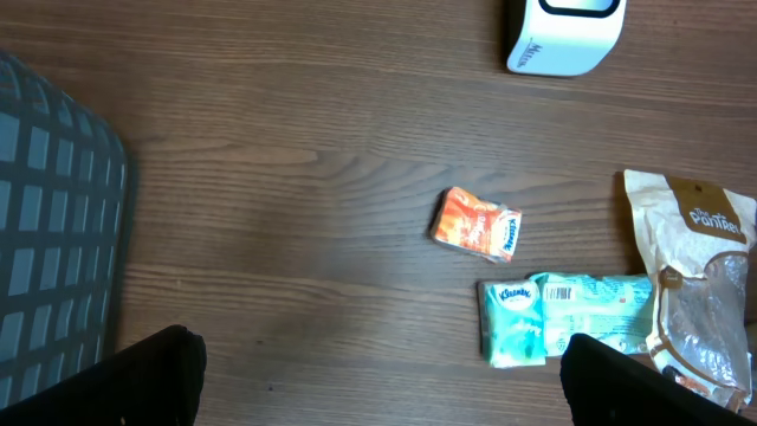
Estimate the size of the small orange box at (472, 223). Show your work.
Actual size ≈ 7.3 cm
Edges: (440, 211), (515, 239)
Size in the image = √((515 - 440)² + (239 - 211)²) = 80 px
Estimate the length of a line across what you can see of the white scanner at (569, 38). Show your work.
Actual size ≈ 9.2 cm
Edges: (511, 38), (618, 38)
Size in the image = 618 - 511 = 107 px
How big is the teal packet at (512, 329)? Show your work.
Actual size ≈ 7.5 cm
Edges: (509, 282), (515, 366)
Size in the image = √((515 - 509)² + (366 - 282)²) = 84 px
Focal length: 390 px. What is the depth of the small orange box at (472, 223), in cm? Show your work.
Distance = focal length · actual size / size in the image = 390 · 7.3 / 80 = 35.6 cm
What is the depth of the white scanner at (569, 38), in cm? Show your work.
Distance = focal length · actual size / size in the image = 390 · 9.2 / 107 = 33.5 cm
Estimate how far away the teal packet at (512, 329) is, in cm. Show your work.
Distance = focal length · actual size / size in the image = 390 · 7.5 / 84 = 34.8 cm
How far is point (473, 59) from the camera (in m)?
0.393
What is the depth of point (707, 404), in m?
0.062
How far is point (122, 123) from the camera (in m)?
0.367
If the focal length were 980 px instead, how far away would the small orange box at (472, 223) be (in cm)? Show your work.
Distance = focal length · actual size / size in the image = 980 · 7.3 / 80 = 89.4 cm
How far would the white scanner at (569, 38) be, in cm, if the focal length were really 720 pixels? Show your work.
Distance = focal length · actual size / size in the image = 720 · 9.2 / 107 = 61.9 cm
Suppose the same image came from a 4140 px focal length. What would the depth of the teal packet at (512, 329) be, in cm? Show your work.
Distance = focal length · actual size / size in the image = 4140 · 7.5 / 84 = 369.6 cm
